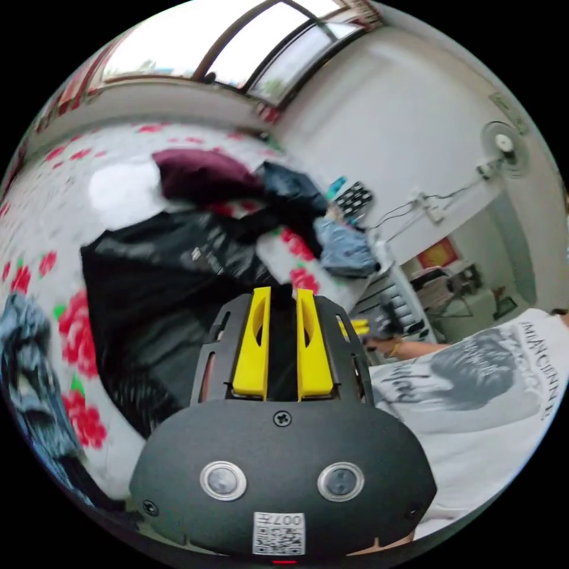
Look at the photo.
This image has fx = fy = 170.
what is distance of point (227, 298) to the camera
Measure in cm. ~38.3 centimeters
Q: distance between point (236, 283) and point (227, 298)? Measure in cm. ~5.7 centimeters
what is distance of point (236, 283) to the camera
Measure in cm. ~42.6 centimeters
